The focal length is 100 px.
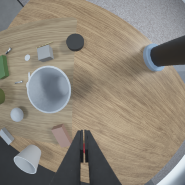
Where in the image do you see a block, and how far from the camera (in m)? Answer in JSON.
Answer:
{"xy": [61, 135], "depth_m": 0.237}

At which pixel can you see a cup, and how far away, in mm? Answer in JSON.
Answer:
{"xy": [49, 89], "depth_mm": 234}

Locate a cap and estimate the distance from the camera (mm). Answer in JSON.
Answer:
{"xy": [75, 42], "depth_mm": 215}

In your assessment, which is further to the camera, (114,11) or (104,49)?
(114,11)

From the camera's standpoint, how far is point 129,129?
0.282 metres

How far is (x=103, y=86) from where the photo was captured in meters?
0.256

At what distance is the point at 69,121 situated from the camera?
25.9 cm

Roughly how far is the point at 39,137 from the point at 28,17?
1.341 ft

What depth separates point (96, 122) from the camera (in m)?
0.267

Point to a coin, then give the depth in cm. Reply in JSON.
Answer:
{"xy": [27, 57], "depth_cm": 22.1}

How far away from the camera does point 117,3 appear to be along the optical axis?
3.495 feet

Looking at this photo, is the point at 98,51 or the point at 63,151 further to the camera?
the point at 63,151

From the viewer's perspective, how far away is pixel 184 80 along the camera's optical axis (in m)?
0.909

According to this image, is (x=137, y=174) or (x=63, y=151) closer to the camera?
(x=63, y=151)

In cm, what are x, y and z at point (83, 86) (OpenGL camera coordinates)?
(-2.4, 1.5, -25.1)

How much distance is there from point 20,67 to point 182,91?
617 millimetres

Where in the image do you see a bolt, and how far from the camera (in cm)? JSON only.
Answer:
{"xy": [19, 82], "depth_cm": 22.3}

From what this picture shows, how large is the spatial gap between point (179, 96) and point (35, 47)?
557 millimetres

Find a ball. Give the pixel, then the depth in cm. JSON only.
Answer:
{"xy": [17, 114], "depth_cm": 20.5}

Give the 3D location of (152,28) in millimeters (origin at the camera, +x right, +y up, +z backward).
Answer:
(1041, 1058, -1173)

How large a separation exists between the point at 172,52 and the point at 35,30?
1.206 feet

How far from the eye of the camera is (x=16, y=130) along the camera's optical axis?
24.5 centimetres

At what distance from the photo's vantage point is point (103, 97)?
0.260 m
